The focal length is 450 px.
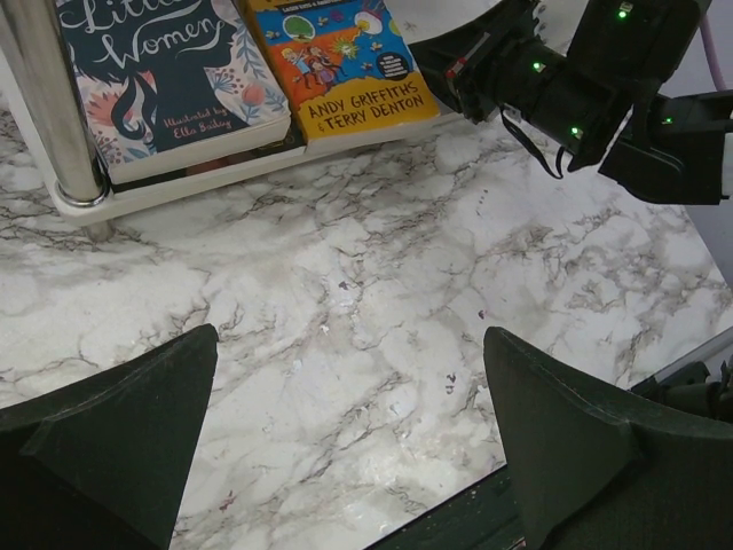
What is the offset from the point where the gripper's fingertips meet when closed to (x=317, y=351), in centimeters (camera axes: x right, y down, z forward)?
(-3.9, 4.2, 24.0)

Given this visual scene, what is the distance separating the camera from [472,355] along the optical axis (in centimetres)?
44.9

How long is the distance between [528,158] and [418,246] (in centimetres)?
23.1

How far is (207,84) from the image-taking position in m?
0.313

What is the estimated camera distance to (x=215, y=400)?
34.5 centimetres

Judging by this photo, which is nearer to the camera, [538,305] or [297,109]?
[297,109]

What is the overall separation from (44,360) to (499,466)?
0.386 metres

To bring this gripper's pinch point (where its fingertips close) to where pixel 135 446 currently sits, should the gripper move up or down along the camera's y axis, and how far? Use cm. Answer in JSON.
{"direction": "down", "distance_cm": 1.7}

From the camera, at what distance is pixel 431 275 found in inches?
18.16

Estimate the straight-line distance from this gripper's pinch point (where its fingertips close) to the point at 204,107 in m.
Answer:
0.235

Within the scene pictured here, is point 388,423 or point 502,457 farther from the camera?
point 502,457

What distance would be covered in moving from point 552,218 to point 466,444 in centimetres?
30.6

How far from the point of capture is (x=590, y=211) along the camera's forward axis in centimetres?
59.6

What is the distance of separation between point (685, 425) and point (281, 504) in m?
0.329

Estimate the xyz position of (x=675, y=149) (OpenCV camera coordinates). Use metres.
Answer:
(0.210, -0.090, 0.305)

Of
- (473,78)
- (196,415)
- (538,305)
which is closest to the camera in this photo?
(196,415)

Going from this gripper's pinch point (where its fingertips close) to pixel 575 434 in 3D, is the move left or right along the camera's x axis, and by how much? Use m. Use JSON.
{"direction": "right", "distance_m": 0.046}

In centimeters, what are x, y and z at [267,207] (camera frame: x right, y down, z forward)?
(-9.5, -6.7, 41.6)

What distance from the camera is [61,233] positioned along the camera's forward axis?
0.342m

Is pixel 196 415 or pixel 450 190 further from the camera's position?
pixel 450 190

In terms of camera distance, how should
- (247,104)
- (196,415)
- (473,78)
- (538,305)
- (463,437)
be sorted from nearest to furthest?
1. (196,415)
2. (247,104)
3. (473,78)
4. (463,437)
5. (538,305)

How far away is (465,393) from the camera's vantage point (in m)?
0.432

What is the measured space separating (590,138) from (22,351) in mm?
441

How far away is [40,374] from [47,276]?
7.2cm

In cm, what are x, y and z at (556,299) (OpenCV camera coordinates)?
(21.5, 2.2, 51.8)

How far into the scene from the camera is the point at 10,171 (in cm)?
34.2

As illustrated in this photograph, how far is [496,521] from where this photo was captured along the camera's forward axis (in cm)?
40.1
